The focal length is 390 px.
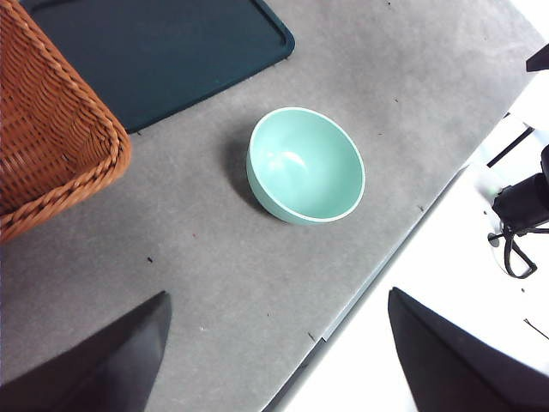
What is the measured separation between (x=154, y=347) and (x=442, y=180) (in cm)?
47.8

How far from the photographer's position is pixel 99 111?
0.291 m

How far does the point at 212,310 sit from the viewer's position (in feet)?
1.090

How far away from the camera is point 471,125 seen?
0.586 m

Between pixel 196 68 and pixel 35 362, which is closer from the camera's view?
pixel 35 362

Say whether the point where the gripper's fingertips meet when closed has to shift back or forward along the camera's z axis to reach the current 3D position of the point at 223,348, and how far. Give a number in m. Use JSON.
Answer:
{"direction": "forward", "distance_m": 0.200}

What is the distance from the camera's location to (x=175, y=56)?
0.415 m

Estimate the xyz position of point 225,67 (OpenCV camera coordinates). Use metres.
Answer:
(-0.063, -0.156, 0.437)

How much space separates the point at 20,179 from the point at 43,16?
0.176 m

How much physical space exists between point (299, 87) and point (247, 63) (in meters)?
0.069

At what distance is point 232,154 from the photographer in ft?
1.318

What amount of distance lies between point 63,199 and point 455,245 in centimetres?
41.7

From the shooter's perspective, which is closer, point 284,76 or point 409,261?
point 409,261

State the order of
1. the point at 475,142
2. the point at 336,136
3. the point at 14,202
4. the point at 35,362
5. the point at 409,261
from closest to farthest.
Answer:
the point at 35,362
the point at 14,202
the point at 336,136
the point at 409,261
the point at 475,142

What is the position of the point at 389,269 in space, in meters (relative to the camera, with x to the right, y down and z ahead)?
(0.117, 0.068, 0.423)

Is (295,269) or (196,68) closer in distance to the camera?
(295,269)

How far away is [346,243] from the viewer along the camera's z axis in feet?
1.363

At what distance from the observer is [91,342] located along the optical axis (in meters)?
0.090

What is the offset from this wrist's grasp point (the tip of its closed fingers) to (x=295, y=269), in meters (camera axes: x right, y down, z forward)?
(0.013, 0.032, 0.255)

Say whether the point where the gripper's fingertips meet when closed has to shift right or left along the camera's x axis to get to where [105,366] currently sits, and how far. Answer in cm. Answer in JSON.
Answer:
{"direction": "left", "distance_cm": 3.9}

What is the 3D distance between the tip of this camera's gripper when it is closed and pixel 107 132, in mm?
228

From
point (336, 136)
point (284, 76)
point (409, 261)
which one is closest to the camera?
point (336, 136)

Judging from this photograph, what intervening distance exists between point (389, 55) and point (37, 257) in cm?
51.2

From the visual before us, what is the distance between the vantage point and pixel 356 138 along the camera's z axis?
482 mm

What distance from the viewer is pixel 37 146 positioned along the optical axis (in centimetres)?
31.8

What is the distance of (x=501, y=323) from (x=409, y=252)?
13.7 centimetres

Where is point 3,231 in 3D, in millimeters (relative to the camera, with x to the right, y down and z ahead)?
(-170, 15, 239)
